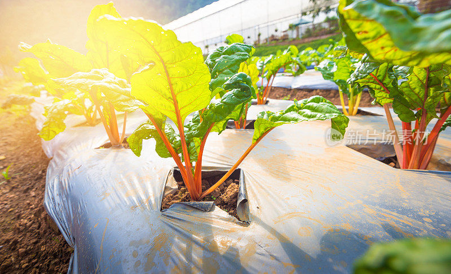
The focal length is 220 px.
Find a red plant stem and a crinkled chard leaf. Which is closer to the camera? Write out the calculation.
Red plant stem: at (178, 125), depth ≈ 46.4 cm
Crinkled chard leaf: at (167, 70), depth ≈ 38.0 cm
Depths: 38.0 < 46.4
Answer: crinkled chard leaf
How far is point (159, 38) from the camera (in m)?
0.342
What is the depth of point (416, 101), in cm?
56.7
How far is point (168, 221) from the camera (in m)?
0.450
